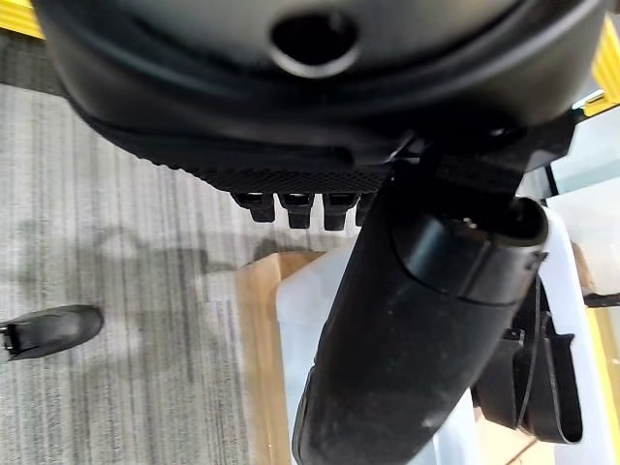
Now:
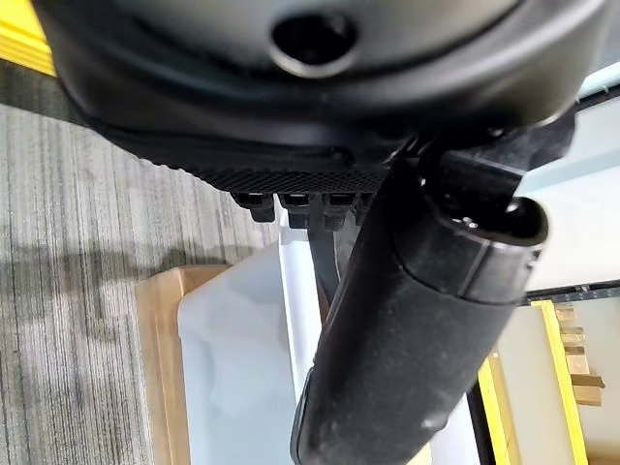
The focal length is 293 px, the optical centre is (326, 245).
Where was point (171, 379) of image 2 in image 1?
[267, 363]
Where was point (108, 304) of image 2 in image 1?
[213, 289]
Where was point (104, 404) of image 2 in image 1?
[210, 381]
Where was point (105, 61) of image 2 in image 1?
on the gripper
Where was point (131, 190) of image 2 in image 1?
hidden
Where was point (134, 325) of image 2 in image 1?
[234, 310]
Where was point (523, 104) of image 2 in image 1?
on the gripper
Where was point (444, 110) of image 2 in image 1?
on the gripper
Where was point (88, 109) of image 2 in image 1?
on the gripper
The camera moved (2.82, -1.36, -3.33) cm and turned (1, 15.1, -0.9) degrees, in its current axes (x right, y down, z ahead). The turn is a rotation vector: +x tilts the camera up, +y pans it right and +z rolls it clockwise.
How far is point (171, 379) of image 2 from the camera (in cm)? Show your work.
Same point in image 1: (267, 363)
Lens distortion: small
With the camera's turn undone = (267, 363) rotated by (-1, -15.1, 0.9) degrees = (177, 379)
Parallax in x = 177 - 171 = 6 px, too small to triangulate
Depth ~ 55.4 cm
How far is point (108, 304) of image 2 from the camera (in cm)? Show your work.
Same point in image 1: (213, 289)
Lens distortion: small
With the camera's turn undone = (213, 289) rotated by (-1, -15.1, 0.9) degrees = (110, 299)
Parallax in y = 299 - 304 = -5 px, too small to triangulate
Depth ~ 53.3 cm
